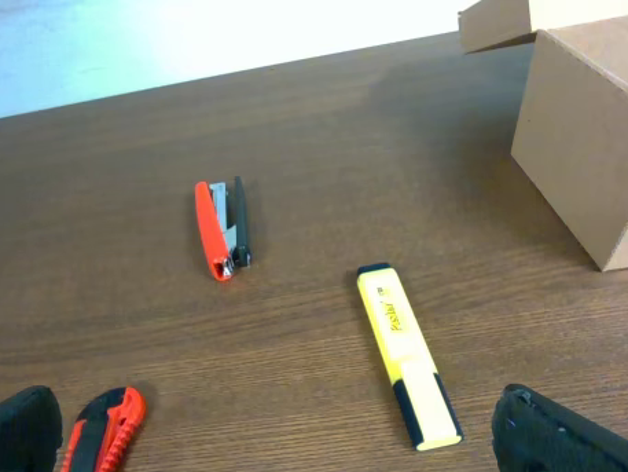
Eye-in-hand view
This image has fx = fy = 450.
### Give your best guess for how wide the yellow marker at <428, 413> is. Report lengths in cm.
2.4

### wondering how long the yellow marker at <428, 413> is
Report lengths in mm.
113

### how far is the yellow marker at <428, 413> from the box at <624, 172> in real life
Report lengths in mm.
168

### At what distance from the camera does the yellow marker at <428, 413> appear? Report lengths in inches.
8.5

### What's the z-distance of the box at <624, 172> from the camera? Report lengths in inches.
9.4

